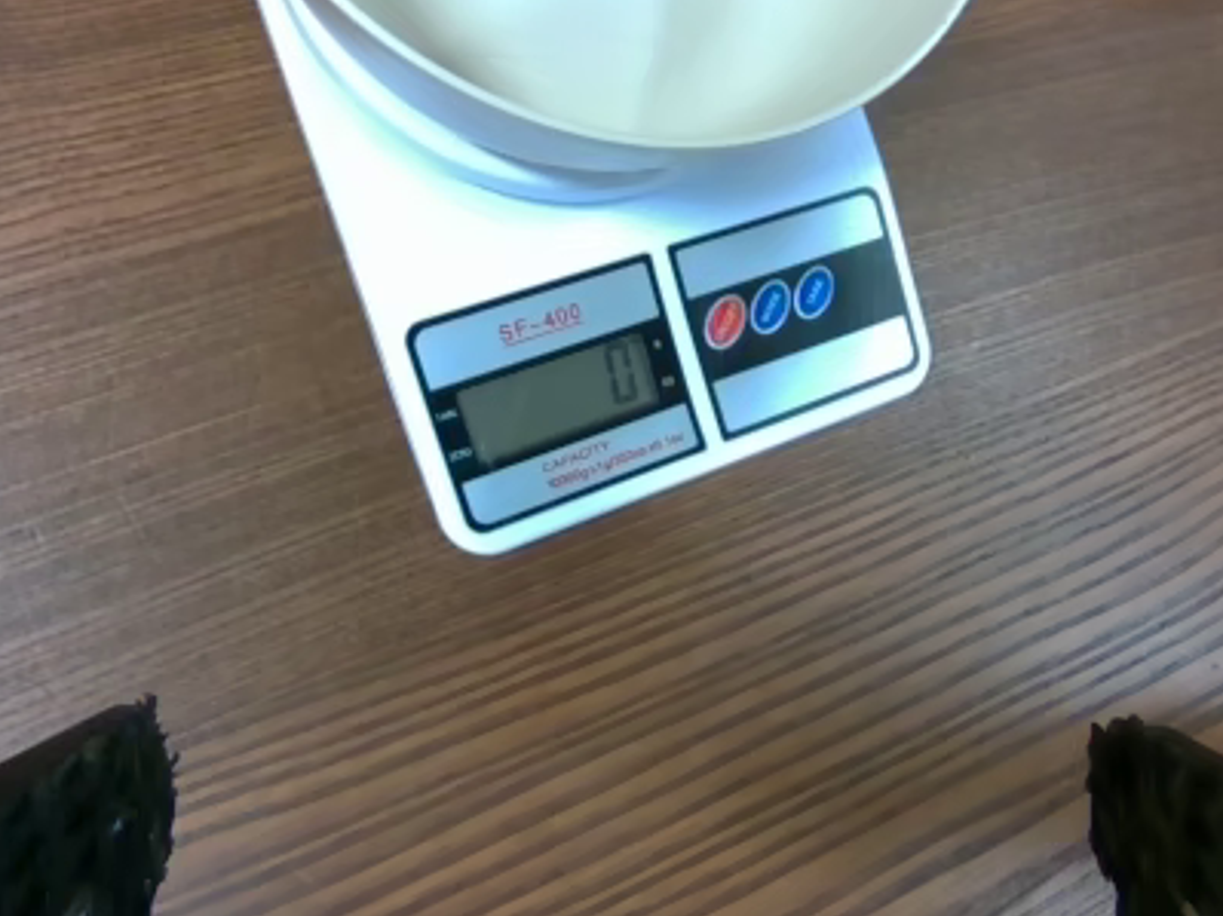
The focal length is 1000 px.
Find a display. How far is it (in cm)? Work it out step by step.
Location: (568, 396)
Endpoints: (466, 431), (652, 368)
Size in the image = sqrt((652 - 466)**2 + (431 - 368)**2) = 196 px
Real size ~ 5.2 cm
Distance = focal length * real size / size in the image = 1000 * 5.2 / 196 = 26.5 cm
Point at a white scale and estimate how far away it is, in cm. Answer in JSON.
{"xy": [623, 338], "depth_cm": 26.3}
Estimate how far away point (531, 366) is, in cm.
25.5
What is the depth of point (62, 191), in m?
0.243
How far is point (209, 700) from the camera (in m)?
0.244
